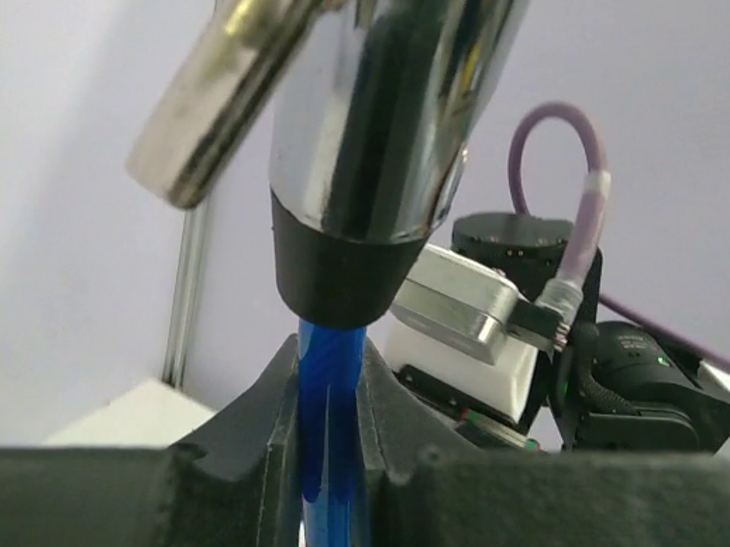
Question: Depth reading at the spot at pixel (188, 312)? Measure in mm. Just the number.
Answer: 912

Question: Is it the spot at pixel (104, 96) or the spot at pixel (416, 367) that's closer to the camera?
Answer: spot at pixel (416, 367)

Question: camera to the spot at pixel (92, 120) distance pls
Measure in mm. Just the number.
Answer: 614

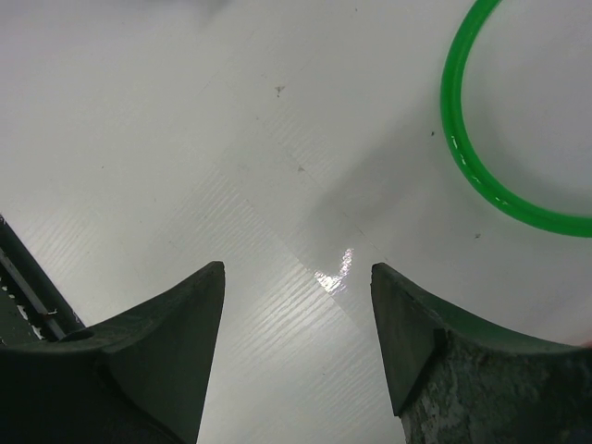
Question: Depth reading at the spot at pixel (185, 170)? Measure in mm. Just the number.
Answer: 288

Question: Is it the spot at pixel (503, 27) or the spot at pixel (267, 375) that's closer to the camera?
Answer: spot at pixel (503, 27)

Question: camera to the spot at pixel (545, 80) distance pls
Measure in mm. Just the number.
Answer: 224

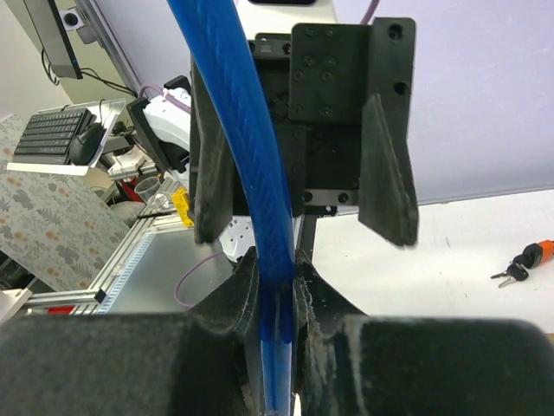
Question: Depth reading at the spot at pixel (147, 199)? Measure in mm. Just the number.
Answer: 1144

Question: Is it the spot at pixel (45, 159) or the spot at pixel (248, 399) that's closer to the camera?
Answer: spot at pixel (248, 399)

Question: camera to the spot at pixel (461, 23) distance pls
Measure in mm. Just the number.
Answer: 607

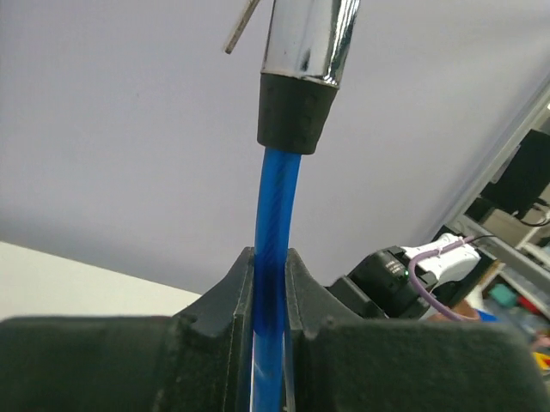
Question: Depth reading at the spot at pixel (42, 28)? Measure in mm. Just the number.
Answer: 558

Question: Is it the spot at pixel (443, 186) or the spot at pixel (375, 286) that's closer to the camera?
Answer: spot at pixel (375, 286)

Question: camera to the spot at pixel (155, 154) distance pls
Measure in mm. Just the number.
Answer: 692

